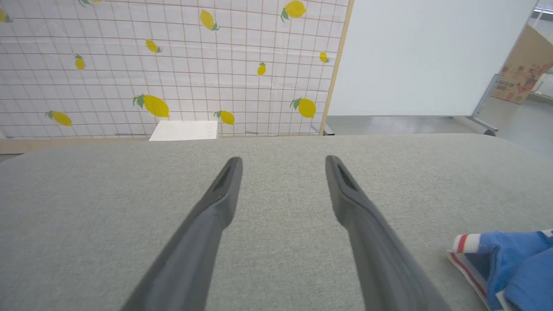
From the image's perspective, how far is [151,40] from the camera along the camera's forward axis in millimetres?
668

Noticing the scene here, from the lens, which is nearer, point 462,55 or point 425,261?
point 425,261

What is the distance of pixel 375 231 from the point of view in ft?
0.222

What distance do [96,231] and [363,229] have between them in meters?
0.254

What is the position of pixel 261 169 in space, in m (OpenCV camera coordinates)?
(-0.020, 0.032, 0.303)

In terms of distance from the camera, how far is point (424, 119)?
1.355 m

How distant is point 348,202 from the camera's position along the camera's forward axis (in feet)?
0.267

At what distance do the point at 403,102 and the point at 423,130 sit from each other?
229 millimetres

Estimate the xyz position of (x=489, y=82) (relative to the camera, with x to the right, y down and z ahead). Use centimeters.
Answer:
(134.7, -40.6, 126.0)

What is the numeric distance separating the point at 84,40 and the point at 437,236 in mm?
974

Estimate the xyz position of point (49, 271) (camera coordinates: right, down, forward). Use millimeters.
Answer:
(-195, 109, 168)

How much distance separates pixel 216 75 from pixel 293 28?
0.319 meters

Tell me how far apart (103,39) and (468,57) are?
1706mm

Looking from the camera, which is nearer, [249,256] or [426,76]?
[249,256]

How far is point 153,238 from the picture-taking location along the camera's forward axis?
0.664 feet

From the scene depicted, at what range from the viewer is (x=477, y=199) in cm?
28.5

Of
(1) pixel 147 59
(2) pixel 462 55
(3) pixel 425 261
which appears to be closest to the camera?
(3) pixel 425 261

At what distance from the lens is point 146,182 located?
0.868 feet

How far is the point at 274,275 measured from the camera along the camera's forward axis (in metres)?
0.182

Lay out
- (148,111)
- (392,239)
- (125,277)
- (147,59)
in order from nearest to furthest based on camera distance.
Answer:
(392,239)
(125,277)
(147,59)
(148,111)

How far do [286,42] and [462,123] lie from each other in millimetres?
1397

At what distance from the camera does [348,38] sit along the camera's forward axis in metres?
0.956

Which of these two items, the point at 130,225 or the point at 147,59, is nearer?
the point at 130,225
